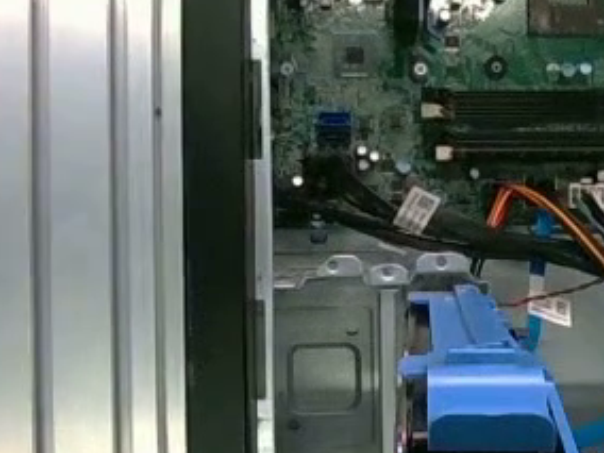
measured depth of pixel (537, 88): 16.4 in
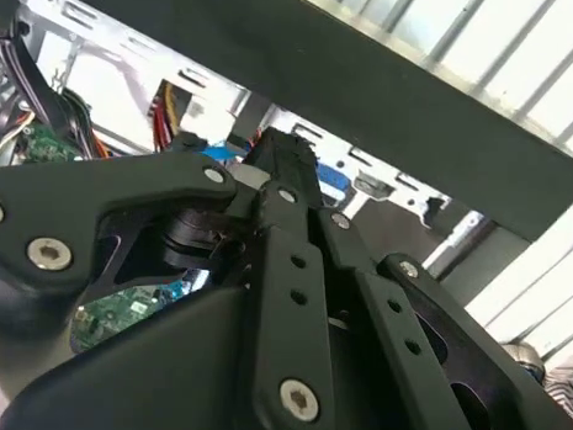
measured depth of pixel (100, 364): 2.5 in
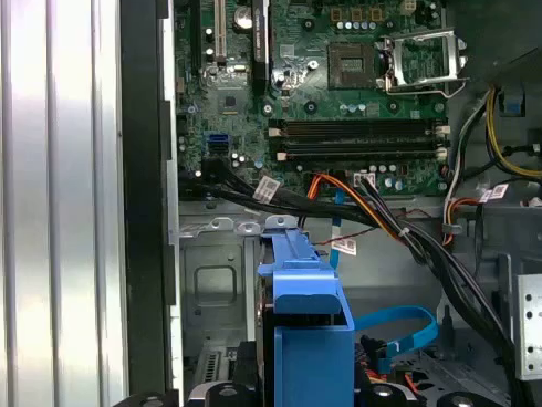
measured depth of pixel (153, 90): 8.9 in
